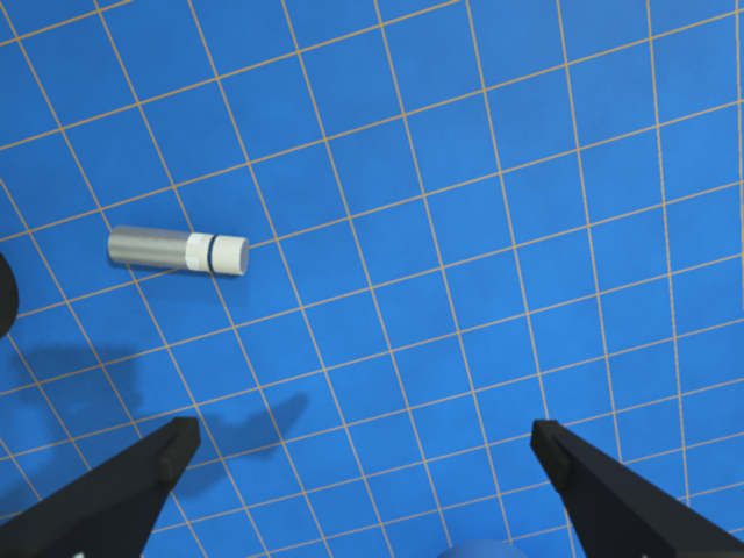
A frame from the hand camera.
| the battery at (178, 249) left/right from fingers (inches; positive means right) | -4.0 |
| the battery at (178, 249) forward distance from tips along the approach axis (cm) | 11.6 |
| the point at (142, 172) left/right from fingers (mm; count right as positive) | -126 |
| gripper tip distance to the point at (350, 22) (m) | 0.199 |
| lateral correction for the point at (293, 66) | left |
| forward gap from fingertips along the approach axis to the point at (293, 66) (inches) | 5.4 |
